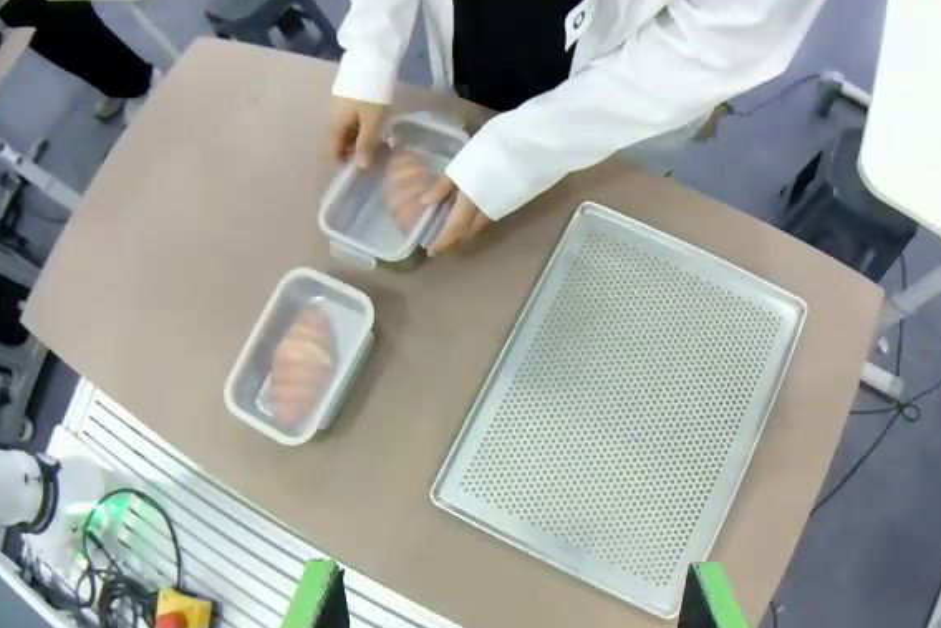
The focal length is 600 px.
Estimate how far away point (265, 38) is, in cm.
159.3
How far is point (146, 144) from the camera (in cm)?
80.4
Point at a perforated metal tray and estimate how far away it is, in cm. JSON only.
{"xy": [602, 451], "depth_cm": 66.5}
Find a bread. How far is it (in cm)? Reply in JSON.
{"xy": [410, 178], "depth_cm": 71.8}
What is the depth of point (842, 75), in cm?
154.7
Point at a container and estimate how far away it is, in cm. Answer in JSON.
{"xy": [307, 289], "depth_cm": 69.1}
